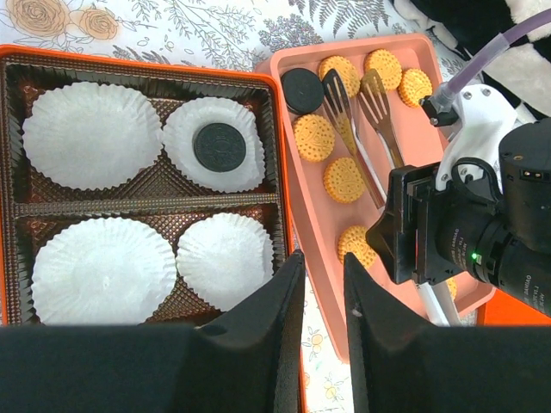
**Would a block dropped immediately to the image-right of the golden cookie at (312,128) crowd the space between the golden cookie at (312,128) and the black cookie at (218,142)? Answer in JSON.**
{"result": "no"}

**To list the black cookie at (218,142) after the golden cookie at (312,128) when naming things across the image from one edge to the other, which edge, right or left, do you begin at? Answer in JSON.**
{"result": "right"}

